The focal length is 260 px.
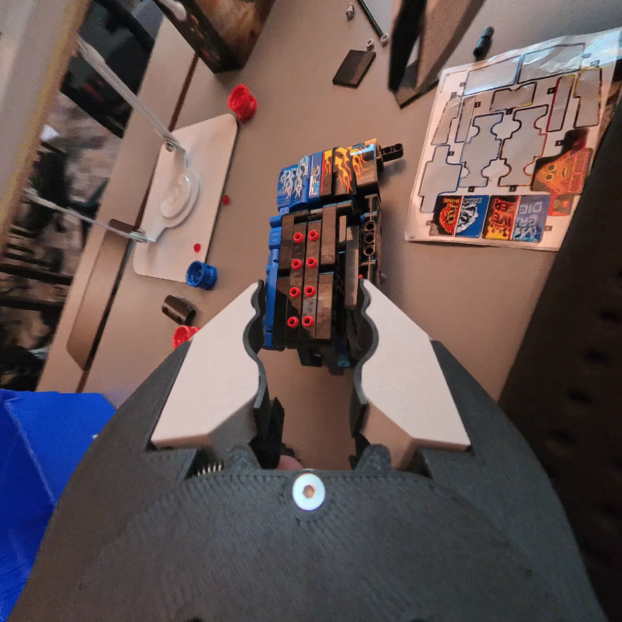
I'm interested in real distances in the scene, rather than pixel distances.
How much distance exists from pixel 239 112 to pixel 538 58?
0.936 ft

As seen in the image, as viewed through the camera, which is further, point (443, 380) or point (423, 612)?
point (443, 380)

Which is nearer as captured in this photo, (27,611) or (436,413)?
(27,611)

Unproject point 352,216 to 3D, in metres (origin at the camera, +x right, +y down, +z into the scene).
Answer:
(0.025, -0.056, 0.155)

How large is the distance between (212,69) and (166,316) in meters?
0.354

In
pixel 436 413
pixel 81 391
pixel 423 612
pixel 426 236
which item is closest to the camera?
pixel 423 612

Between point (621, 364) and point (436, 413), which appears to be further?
point (621, 364)

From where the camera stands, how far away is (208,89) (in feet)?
1.244

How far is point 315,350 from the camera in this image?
15.1cm

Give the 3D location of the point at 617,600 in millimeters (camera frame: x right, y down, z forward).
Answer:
(133, 125, 113)

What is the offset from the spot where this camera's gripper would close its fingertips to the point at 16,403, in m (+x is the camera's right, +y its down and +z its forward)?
(-0.335, 0.121, 0.145)

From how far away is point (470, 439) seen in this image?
0.203ft

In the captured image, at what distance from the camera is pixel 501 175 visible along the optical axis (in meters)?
0.179

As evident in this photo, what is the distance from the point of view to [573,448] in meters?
0.127

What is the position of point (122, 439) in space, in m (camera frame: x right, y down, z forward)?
(-0.045, 0.030, 0.062)

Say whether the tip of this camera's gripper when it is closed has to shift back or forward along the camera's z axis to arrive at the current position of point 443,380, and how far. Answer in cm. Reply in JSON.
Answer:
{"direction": "back", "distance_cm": 7.5}

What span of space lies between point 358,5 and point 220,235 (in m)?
0.275

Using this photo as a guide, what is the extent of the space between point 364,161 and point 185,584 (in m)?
0.202

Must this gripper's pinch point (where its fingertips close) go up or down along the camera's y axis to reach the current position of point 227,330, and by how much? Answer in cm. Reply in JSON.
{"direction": "down", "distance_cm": 2.3}

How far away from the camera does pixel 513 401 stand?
0.483 ft

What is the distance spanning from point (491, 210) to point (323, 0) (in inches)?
12.59

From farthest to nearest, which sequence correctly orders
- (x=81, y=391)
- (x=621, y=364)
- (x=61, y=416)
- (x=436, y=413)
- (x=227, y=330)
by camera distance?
1. (x=81, y=391)
2. (x=61, y=416)
3. (x=621, y=364)
4. (x=227, y=330)
5. (x=436, y=413)

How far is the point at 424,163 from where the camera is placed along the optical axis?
206 mm

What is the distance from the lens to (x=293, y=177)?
0.622 ft

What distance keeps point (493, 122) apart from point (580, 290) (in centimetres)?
13.4

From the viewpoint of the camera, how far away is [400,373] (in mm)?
79

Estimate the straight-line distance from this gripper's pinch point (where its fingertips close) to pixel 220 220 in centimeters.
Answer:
22.4
